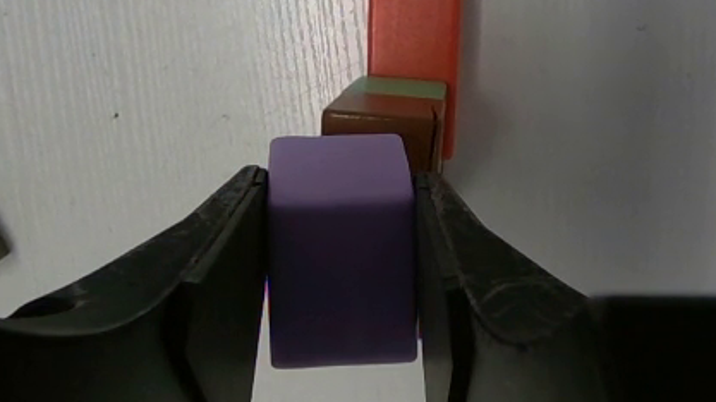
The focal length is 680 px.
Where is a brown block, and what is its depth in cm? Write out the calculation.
Pixel: (412, 117)
Edges: (321, 119), (442, 138)
Size in pixels = sqrt((442 - 321)**2 + (138 - 119)**2) = 122 px
Actual size ~ 3.0 cm
Depth = focal length * actual size / size in pixels = 680 * 3.0 / 122 = 16.7 cm
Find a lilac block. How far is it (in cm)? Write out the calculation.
Pixel: (340, 203)
Edges: (340, 136), (343, 363)
Size in pixels = sqrt((343 - 340)**2 + (363 - 136)**2) = 227 px
Actual size ~ 4.8 cm
Depth = focal length * actual size / size in pixels = 680 * 4.8 / 227 = 14.4 cm
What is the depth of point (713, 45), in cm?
23.4
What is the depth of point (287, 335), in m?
0.135
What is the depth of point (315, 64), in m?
0.256
